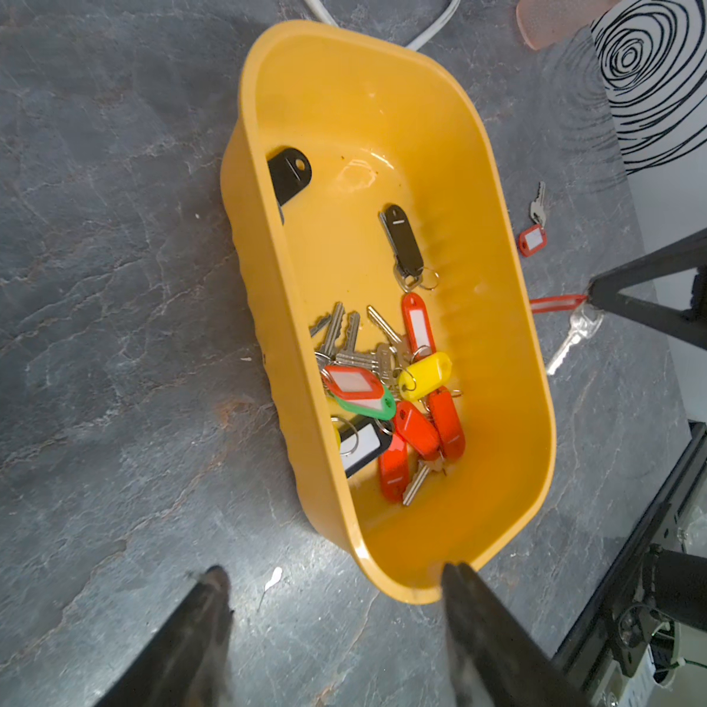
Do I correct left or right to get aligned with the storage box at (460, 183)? right
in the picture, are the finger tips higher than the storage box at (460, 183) no
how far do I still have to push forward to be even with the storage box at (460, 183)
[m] 0.211m
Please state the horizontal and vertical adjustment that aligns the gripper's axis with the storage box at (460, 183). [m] 0.079m to the right / 0.067m up
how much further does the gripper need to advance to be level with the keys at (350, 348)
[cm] 15.2cm
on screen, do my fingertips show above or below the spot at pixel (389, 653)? above
